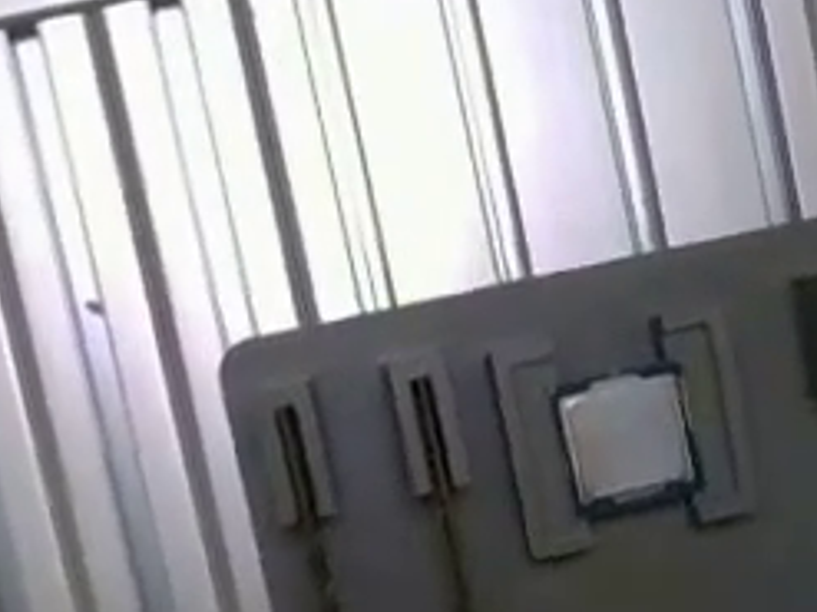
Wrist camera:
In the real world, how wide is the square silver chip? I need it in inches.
The square silver chip: about 1.3 inches.
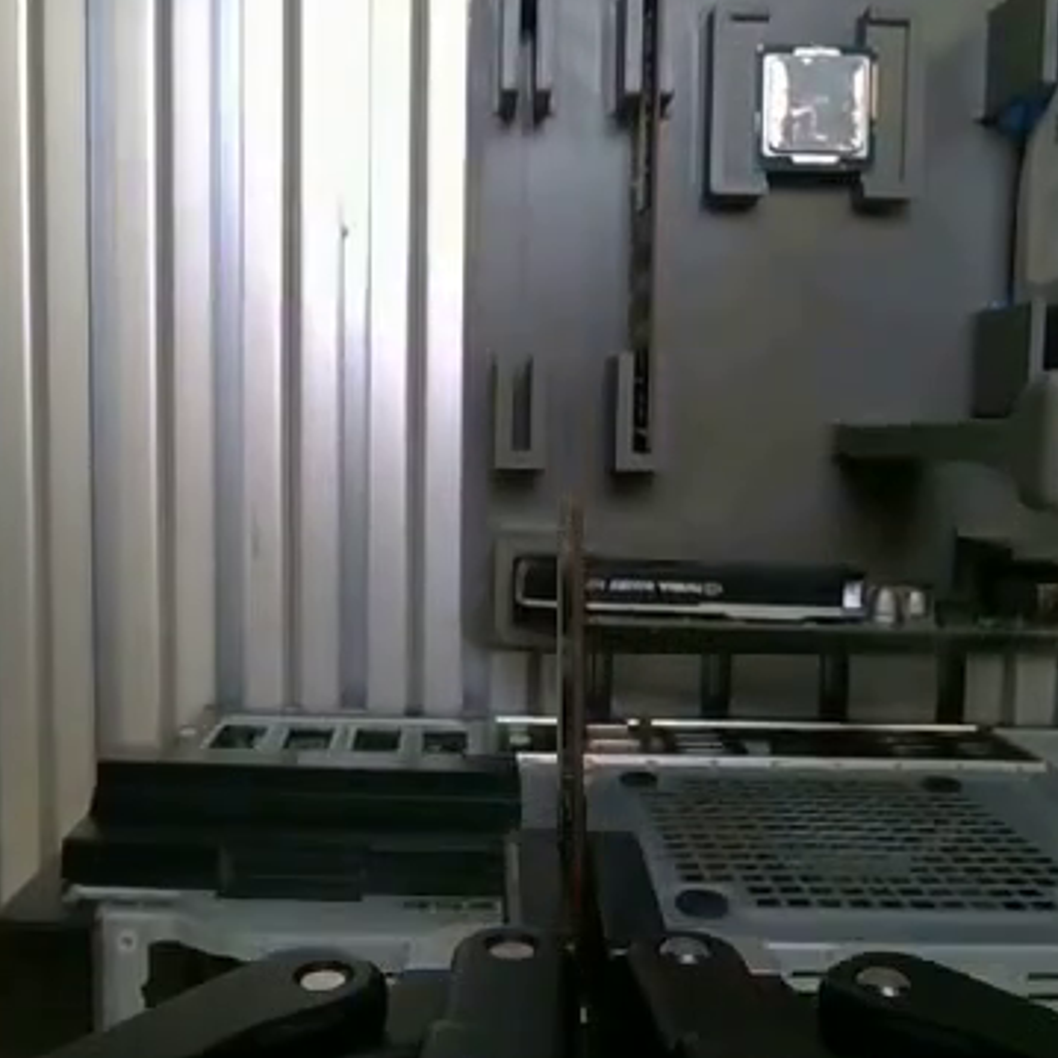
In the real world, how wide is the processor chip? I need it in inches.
The processor chip: about 1.3 inches.
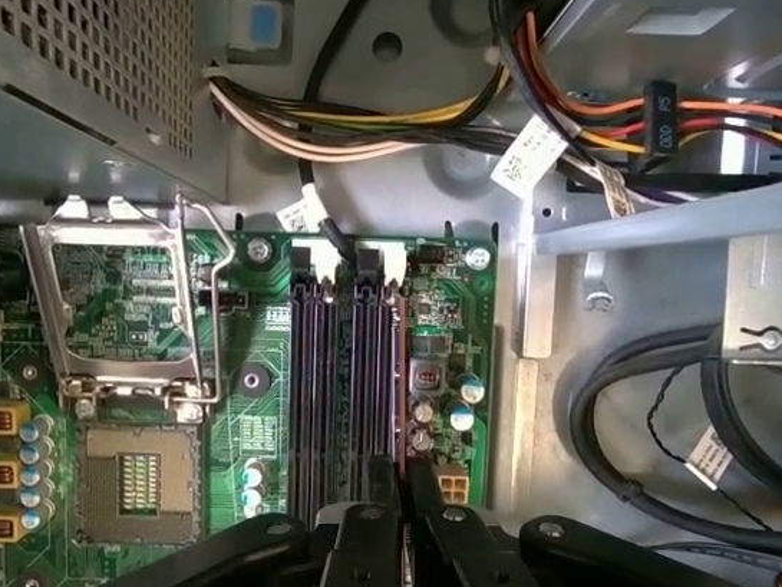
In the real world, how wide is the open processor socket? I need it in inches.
The open processor socket: about 1.5 inches.
